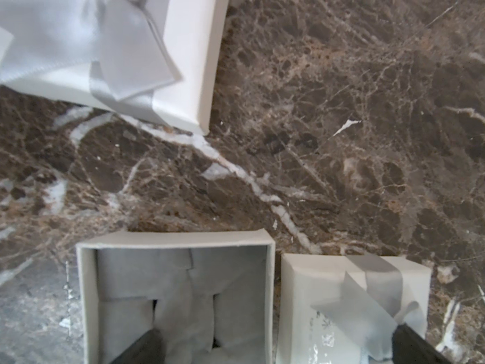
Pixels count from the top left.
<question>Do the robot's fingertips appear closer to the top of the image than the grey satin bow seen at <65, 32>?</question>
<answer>No.</answer>
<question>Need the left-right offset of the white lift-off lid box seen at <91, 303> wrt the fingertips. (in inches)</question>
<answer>2.7 inches to the left.</answer>
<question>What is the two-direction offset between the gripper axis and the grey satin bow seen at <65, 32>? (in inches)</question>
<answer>2.7 inches to the left, then 4.0 inches up.</answer>
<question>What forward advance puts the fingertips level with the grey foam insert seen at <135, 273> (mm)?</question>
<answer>7 millimeters.</answer>
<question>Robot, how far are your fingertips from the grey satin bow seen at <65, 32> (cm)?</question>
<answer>12.5 centimeters.</answer>
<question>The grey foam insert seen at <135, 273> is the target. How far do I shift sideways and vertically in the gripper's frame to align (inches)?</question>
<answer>2.2 inches to the left, then 1.0 inches up.</answer>
